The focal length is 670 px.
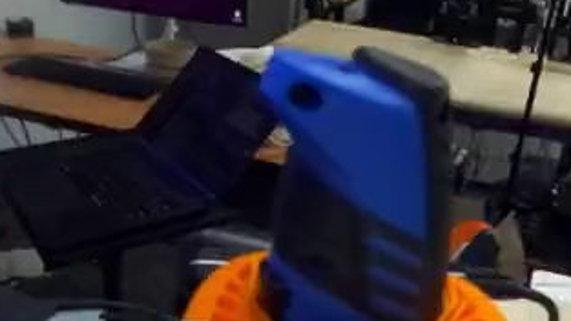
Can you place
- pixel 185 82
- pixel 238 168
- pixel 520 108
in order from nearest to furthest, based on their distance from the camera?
pixel 238 168, pixel 185 82, pixel 520 108

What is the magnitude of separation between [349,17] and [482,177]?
1.194m

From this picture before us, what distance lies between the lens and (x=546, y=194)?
8.673 feet

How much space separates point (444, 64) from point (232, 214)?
4.936ft

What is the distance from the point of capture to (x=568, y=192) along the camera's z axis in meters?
2.420

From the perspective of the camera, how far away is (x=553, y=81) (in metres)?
2.247

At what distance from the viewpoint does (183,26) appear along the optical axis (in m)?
2.028

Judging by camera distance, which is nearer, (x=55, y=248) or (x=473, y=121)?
(x=55, y=248)

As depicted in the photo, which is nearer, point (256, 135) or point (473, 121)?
point (256, 135)

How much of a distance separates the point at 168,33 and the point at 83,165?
1.018 m

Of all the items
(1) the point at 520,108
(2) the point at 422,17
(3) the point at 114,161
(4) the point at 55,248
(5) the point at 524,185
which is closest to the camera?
(4) the point at 55,248

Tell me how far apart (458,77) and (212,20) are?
81.5 centimetres

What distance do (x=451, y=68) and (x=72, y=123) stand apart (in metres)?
1.260

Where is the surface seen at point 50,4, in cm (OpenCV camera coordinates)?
(-78.1, -51.7, 236.0)

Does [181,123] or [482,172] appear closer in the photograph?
[181,123]

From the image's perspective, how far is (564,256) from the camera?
2.287 meters

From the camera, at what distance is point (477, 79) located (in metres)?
2.109

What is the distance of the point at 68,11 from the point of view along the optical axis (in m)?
2.448

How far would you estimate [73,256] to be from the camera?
2.671 ft

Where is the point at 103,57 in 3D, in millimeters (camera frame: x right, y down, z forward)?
(-484, -272, 1865)

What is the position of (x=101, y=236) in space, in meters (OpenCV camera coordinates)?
(-0.225, 0.094, 0.836)

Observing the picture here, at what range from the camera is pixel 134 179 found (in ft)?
3.208

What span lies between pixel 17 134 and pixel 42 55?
621mm
